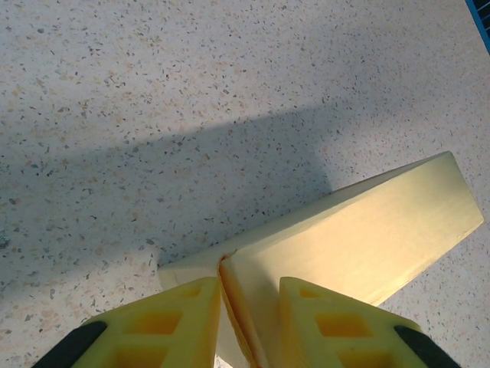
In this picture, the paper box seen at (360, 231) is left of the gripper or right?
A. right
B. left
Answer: A.
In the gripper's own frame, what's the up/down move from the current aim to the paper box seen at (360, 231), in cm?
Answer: 0.4 cm up
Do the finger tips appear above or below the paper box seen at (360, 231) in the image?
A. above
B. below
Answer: B.
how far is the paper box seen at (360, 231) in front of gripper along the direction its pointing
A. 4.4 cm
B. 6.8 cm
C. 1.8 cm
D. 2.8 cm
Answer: D.
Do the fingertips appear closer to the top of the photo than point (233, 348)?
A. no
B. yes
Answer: B.
